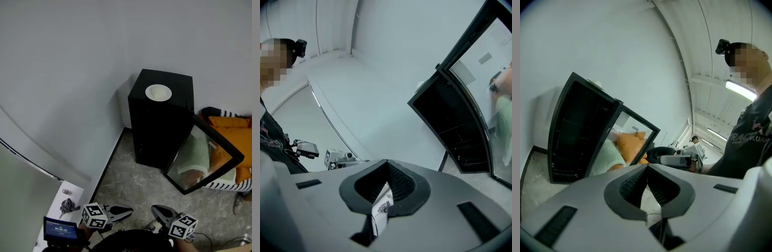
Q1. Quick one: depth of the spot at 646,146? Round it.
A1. About 0.6 m

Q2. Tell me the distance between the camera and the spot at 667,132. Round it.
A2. About 2.5 m

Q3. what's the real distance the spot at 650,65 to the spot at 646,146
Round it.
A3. About 1.3 m

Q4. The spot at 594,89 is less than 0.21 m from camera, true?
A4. No

